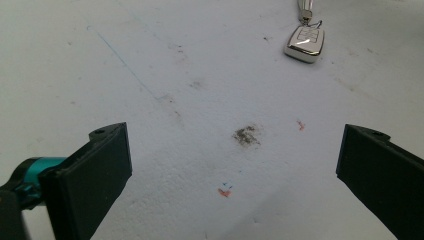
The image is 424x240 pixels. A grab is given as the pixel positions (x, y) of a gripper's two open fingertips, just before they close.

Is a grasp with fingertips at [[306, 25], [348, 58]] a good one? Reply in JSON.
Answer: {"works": false, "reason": "slips"}

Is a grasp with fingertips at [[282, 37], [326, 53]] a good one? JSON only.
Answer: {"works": true}

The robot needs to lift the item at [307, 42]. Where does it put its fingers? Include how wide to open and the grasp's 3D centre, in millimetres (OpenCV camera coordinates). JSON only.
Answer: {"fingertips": [[280, 38], [326, 54]], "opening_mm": 62, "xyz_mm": [117, -95, 278]}

